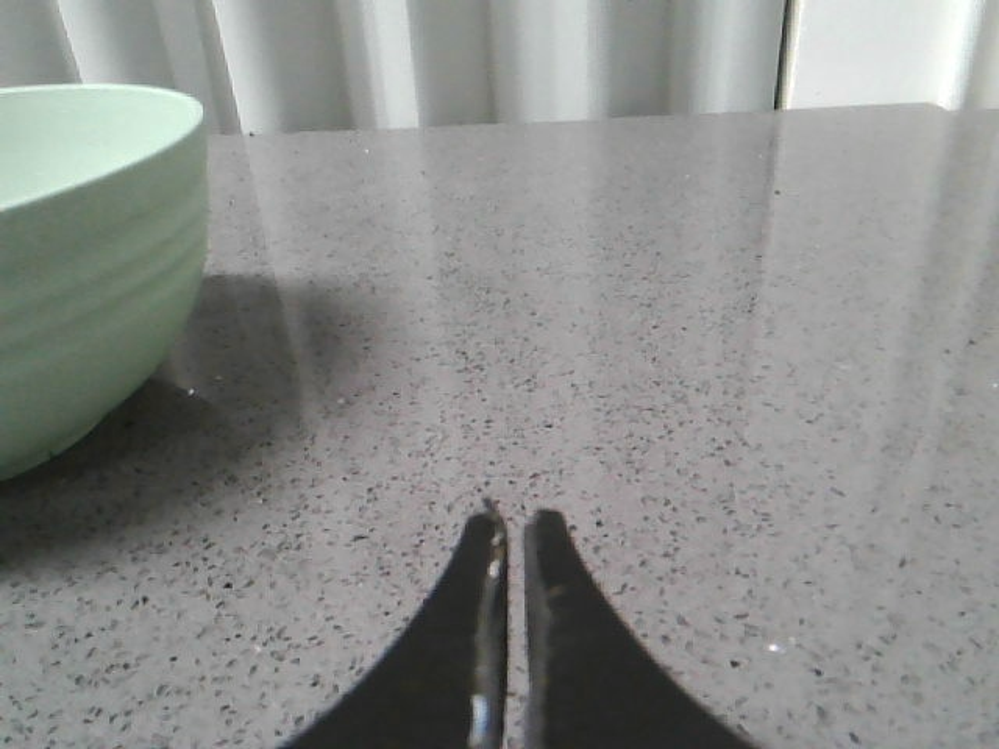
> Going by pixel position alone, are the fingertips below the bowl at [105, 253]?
yes
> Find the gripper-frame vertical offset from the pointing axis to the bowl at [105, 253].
2.6 cm up
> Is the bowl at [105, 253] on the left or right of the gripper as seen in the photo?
left
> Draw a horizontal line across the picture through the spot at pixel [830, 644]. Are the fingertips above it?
yes
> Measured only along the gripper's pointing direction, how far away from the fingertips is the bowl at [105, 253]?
about 10.0 cm
